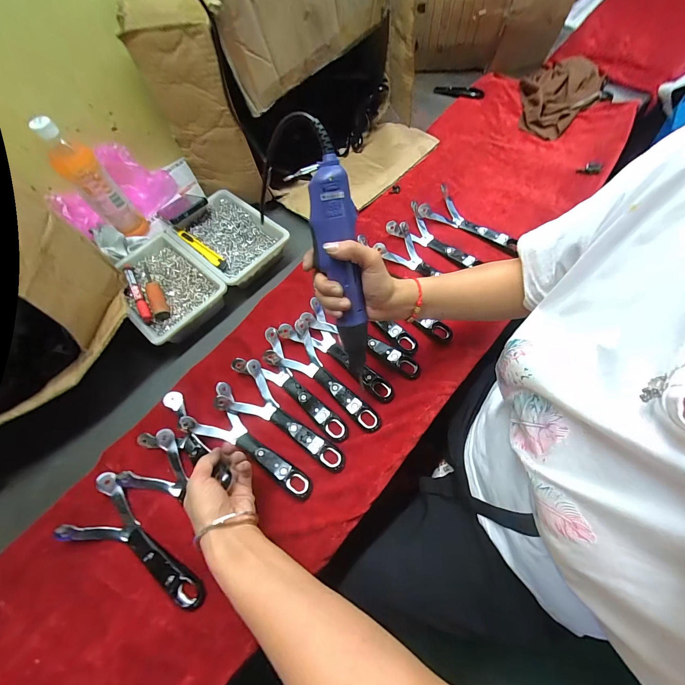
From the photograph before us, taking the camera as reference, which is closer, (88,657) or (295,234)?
(88,657)

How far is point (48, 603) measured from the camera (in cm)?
38.2

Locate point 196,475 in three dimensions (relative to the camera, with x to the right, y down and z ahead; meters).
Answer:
(-0.155, 0.141, 0.332)

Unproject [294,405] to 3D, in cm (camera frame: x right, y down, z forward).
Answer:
(-7.2, 9.3, 46.4)

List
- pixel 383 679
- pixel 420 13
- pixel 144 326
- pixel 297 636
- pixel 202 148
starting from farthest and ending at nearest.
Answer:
pixel 420 13
pixel 202 148
pixel 144 326
pixel 297 636
pixel 383 679

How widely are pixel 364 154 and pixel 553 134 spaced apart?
42.1 centimetres

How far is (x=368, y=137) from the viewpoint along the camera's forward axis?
70.8cm

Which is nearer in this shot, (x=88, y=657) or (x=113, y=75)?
(x=88, y=657)

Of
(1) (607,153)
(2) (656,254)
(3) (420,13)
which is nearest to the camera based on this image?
(2) (656,254)

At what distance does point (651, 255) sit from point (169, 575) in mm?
552

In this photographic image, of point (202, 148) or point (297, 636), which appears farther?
point (202, 148)

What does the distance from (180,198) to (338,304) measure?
57.4 centimetres

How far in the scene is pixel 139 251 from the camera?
571mm

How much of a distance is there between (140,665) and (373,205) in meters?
0.74

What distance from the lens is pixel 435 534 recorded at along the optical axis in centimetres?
45.0

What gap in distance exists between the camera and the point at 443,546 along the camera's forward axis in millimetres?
434

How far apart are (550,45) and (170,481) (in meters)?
1.24

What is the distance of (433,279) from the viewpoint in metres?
0.39

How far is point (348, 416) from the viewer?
450 millimetres

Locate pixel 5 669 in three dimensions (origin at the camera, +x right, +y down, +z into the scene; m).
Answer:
(-0.385, 0.373, 0.357)

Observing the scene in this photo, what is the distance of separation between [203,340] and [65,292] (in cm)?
19.1

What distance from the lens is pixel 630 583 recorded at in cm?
17.2

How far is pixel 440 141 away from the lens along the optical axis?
695mm
